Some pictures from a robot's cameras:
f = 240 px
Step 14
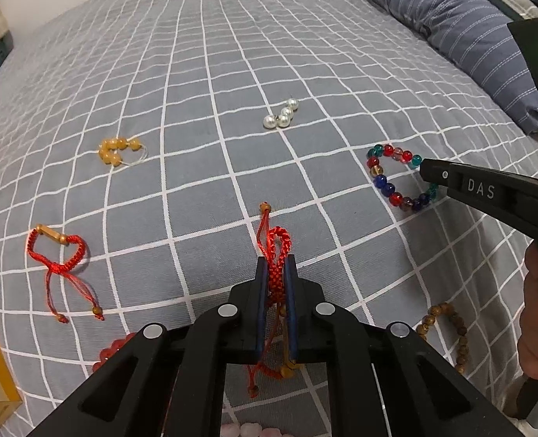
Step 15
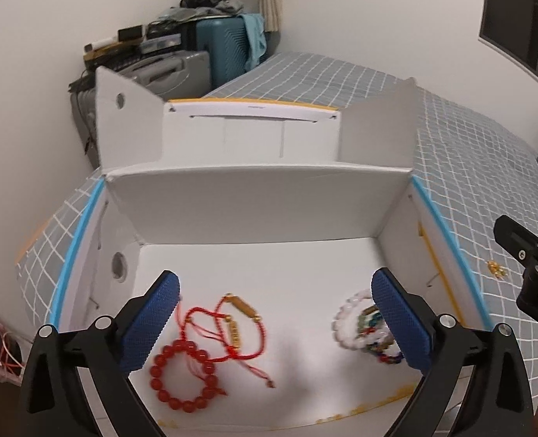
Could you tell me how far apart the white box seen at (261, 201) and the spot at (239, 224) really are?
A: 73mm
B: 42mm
B: 42mm
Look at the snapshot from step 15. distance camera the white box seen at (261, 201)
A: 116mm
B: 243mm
B: 243mm
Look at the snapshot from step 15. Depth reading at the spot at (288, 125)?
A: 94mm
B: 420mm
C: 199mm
B: 420mm
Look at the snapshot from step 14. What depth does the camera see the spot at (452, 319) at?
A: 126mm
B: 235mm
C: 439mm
A: 126mm
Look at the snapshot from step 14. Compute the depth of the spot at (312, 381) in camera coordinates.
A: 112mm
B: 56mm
A: 112mm
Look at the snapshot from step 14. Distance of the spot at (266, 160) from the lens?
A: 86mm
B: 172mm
B: 172mm
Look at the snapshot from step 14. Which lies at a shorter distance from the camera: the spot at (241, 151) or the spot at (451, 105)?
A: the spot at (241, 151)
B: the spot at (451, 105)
A: the spot at (241, 151)
